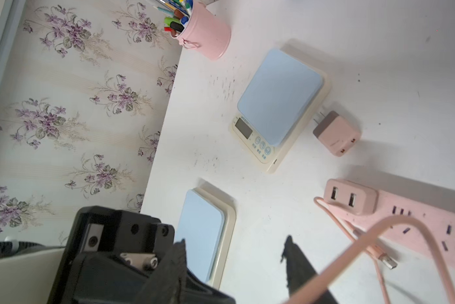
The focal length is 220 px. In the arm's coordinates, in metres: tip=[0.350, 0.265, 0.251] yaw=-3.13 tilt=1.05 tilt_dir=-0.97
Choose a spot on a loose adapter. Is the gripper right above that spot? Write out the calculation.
Loose adapter: at (337, 135)
Spot straight below the gripper: (378, 230)
Error right in the picture ≈ -0.020 m
Error up in the picture ≈ 0.107 m
Picture right, in the arm's axes = (cos(yaw), sin(yaw)) = (cos(-3.13), sin(-3.13)) = (-1.000, -0.012)
Picture up, in the arm's axes = (-sin(yaw), cos(yaw)) = (0.012, -1.000)
Move = error right · picture right + error up · picture up = -0.020 · (-1.000, -0.012) + 0.107 · (0.012, -1.000) = (0.021, -0.107) m
Goal = tip + move = (0.350, 0.265) + (0.021, -0.107) = (0.371, 0.158) m
Length of the move = √(0.021² + (-0.107)²) = 0.109 m
Lined up (within 0.02 m)? 0.109 ≥ 0.02, so no
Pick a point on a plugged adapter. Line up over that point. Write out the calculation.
Plugged adapter: at (351, 201)
Spot straight below the gripper: (378, 230)
Error right in the picture ≈ -0.002 m
Error up in the picture ≈ 0.027 m
Picture right, in the arm's axes = (cos(yaw), sin(yaw)) = (cos(-3.13), sin(-3.13)) = (-1.000, -0.012)
Picture up, in the arm's axes = (-sin(yaw), cos(yaw)) = (0.012, -1.000)
Move = error right · picture right + error up · picture up = -0.002 · (-1.000, -0.012) + 0.027 · (0.012, -1.000) = (0.002, -0.027) m
Goal = tip + move = (0.350, 0.265) + (0.002, -0.027) = (0.352, 0.238) m
Length of the move = √(0.002² + (-0.027)²) = 0.027 m
Lined up already (within 0.02 m)? 0.027 ≥ 0.02, so no
